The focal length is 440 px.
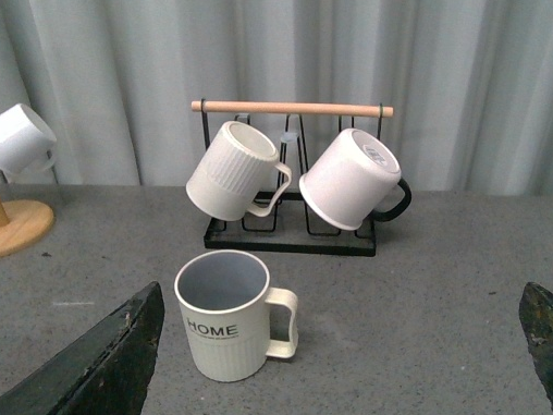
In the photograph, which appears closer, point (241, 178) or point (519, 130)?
point (241, 178)

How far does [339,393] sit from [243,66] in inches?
18.57

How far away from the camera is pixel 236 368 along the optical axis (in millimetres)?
398

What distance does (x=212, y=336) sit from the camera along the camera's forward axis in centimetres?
37.2

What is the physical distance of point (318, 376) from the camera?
0.410 meters

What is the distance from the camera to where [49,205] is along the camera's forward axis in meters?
0.687

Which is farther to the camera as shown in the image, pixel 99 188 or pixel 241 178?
pixel 99 188

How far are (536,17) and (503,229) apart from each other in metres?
0.297

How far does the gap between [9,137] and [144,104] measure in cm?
19.4

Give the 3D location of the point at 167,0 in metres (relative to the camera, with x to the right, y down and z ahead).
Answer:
(-0.143, -0.270, 0.563)

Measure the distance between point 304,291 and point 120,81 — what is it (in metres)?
0.416

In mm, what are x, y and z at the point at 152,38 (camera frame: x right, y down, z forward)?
(-172, -235, 604)

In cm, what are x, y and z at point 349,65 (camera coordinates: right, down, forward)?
(10.9, -21.1, 63.5)

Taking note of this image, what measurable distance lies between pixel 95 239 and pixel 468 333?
48.6cm

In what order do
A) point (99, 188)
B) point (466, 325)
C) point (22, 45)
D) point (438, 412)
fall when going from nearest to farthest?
point (438, 412)
point (466, 325)
point (22, 45)
point (99, 188)

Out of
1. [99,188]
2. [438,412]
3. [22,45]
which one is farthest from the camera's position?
[99,188]

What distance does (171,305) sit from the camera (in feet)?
1.624

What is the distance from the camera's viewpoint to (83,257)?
57.4 centimetres

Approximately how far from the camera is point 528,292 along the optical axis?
0.095 metres

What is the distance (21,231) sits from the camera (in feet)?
2.004

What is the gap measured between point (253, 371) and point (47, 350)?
21.1 cm

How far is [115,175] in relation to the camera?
2.398 feet

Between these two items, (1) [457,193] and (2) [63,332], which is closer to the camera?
(2) [63,332]
